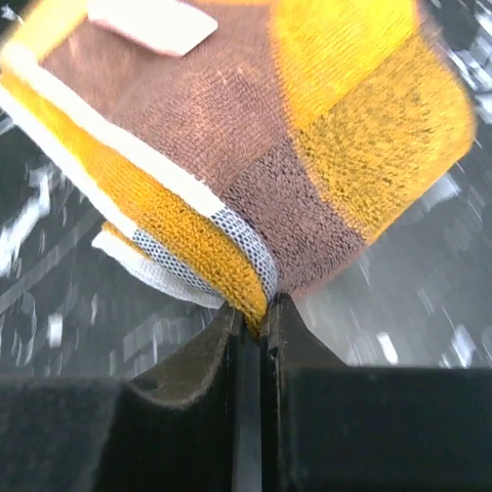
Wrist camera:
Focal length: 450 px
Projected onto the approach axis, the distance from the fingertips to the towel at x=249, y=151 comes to 23 millimetres.
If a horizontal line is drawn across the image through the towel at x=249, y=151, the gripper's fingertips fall below it.
